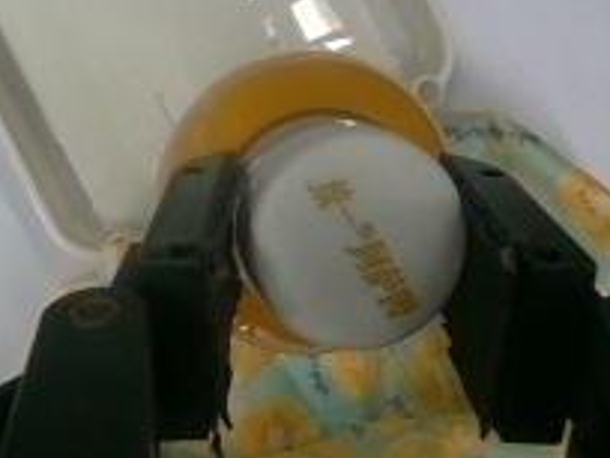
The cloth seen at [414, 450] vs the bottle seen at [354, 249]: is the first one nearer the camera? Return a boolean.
false
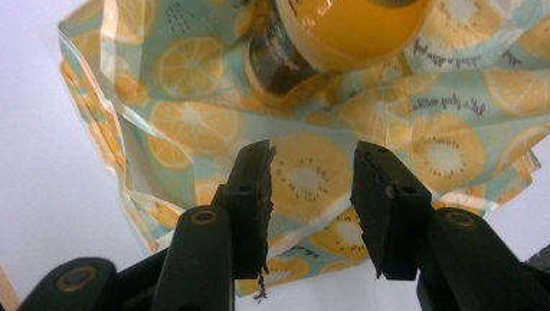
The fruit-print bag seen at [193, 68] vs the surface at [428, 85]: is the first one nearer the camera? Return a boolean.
false
